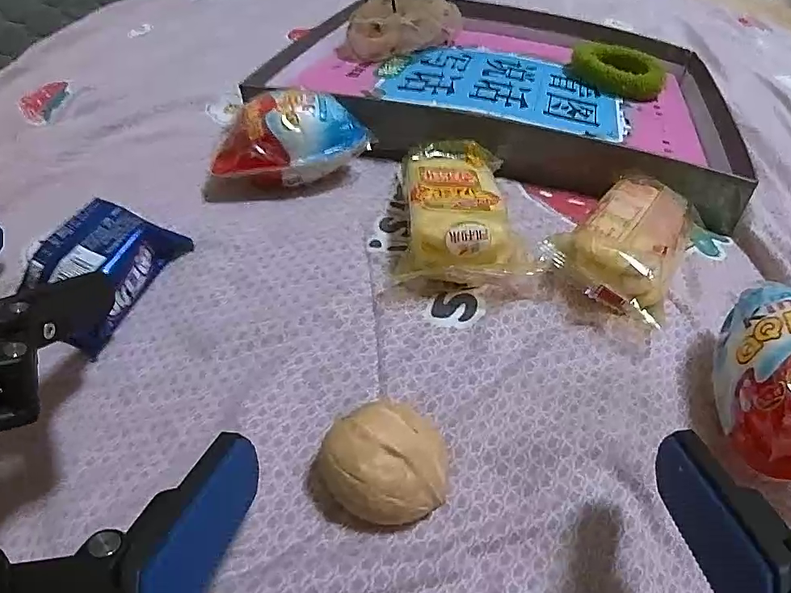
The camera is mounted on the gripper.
Euclidean the grey tray at (727, 182)–the beige scrunchie at (404, 20) ... 26.5 cm.
closest to lens, the tan walnut or the grey tray ... The tan walnut.
estimated width of the tan walnut ... 3.6 cm.
